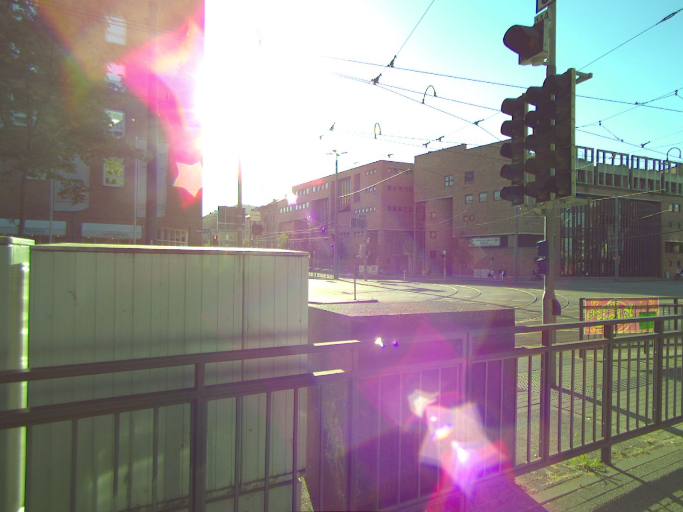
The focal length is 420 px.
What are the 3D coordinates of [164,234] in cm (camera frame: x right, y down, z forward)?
(-1165, -133, 2759)

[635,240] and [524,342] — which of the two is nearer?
[524,342]

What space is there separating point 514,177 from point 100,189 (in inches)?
1014

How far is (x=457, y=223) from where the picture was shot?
7008cm

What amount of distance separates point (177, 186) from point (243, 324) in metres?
19.2

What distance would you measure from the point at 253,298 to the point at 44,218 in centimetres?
1397

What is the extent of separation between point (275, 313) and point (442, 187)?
6428 centimetres

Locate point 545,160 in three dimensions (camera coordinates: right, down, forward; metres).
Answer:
(2.27, -1.02, 4.68)

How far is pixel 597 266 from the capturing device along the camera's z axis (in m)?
64.9

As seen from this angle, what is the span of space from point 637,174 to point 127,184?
79.7m

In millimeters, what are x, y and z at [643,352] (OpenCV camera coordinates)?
(5148, 1581, 7154)

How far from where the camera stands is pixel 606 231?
195ft

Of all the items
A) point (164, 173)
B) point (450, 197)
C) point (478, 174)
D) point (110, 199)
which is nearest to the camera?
point (164, 173)

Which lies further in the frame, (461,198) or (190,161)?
(461,198)

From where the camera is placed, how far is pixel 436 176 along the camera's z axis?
2892 inches

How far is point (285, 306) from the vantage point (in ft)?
48.0

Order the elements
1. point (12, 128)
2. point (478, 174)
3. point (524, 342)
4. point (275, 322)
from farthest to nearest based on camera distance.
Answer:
point (478, 174) → point (12, 128) → point (275, 322) → point (524, 342)

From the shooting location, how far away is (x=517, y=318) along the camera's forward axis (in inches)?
484

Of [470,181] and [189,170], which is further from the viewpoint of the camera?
[470,181]

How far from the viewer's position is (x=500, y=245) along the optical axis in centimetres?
6408

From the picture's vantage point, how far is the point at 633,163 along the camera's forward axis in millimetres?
72161

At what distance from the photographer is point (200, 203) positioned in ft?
91.0

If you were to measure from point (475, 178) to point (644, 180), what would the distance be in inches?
1297
